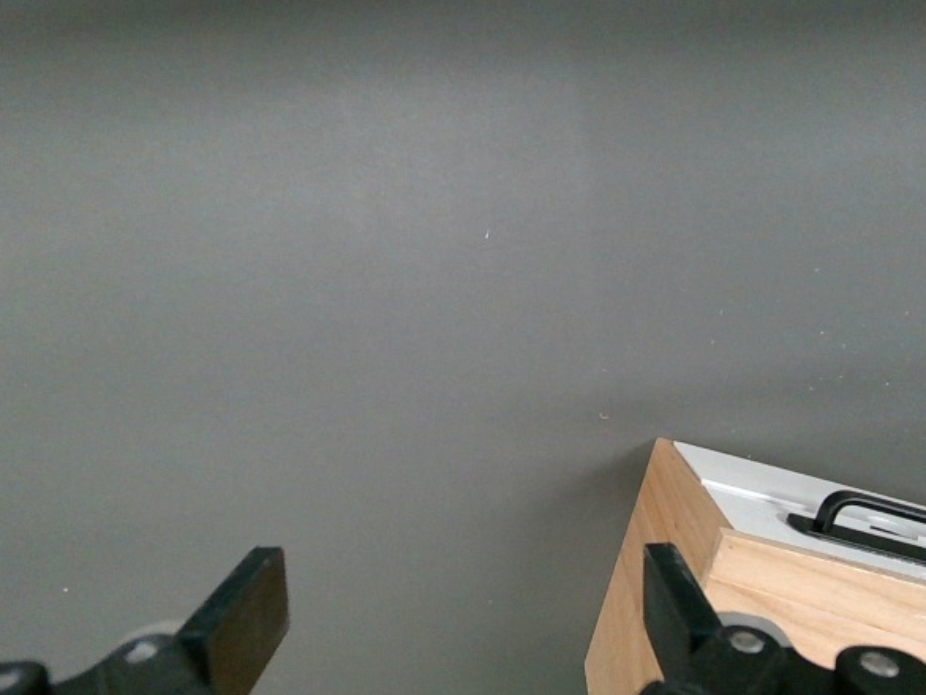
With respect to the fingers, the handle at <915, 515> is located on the right.
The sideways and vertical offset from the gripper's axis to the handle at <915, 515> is 30.3 centimetres right and 7.7 centimetres down.
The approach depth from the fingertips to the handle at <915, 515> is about 26.5 centimetres.
